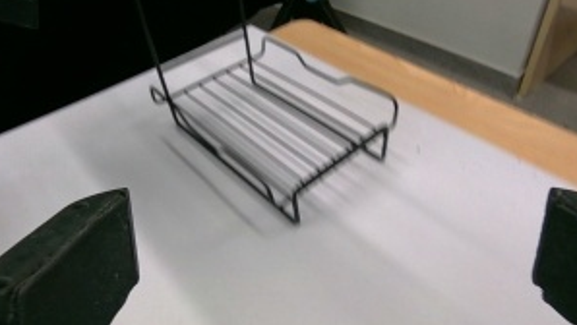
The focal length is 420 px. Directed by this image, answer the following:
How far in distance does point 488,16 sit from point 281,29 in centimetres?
102.0

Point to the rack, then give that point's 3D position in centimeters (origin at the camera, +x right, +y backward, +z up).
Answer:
(281, 134), at (-0.7, -42.9, 2.8)

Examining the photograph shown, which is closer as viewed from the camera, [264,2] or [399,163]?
[399,163]

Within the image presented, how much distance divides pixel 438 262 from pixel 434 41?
56.24 inches

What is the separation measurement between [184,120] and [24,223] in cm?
17.8

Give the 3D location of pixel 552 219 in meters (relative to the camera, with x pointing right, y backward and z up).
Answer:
(0.054, -0.084, -0.012)

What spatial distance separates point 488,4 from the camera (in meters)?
1.34

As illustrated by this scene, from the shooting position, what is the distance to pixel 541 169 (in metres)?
0.39

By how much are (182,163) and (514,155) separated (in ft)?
1.05

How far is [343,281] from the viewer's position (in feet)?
0.98

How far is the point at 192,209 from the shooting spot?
36.4 centimetres

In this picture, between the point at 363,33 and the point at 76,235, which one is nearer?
the point at 76,235

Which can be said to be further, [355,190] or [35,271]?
[355,190]

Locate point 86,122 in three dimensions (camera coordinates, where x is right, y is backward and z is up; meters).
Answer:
(-0.225, -0.472, 0.044)

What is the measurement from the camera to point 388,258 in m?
0.31

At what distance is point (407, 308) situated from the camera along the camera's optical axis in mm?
281

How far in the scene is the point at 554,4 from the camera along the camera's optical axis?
1216mm

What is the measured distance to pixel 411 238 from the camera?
0.32 metres
